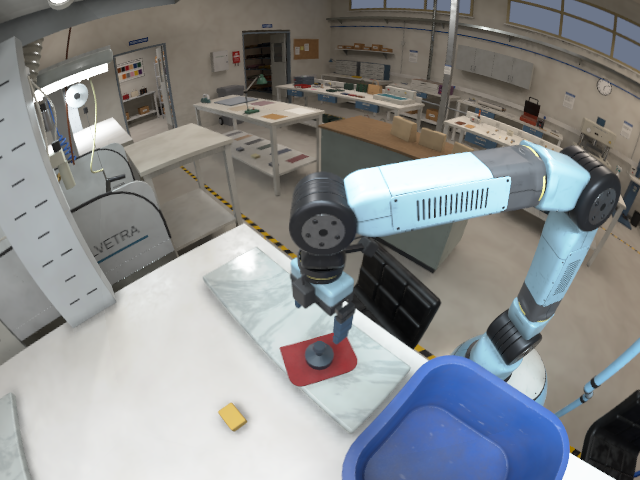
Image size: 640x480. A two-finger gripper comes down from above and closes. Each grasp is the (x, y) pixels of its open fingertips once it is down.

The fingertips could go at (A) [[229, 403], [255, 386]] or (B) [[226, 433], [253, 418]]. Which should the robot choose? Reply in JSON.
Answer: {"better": "B", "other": "finger_hits_object"}

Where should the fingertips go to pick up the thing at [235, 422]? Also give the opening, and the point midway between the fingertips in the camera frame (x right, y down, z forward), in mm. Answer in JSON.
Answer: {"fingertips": [[222, 425], [244, 410]], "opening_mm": 61, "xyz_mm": [-183, 379, 492]}

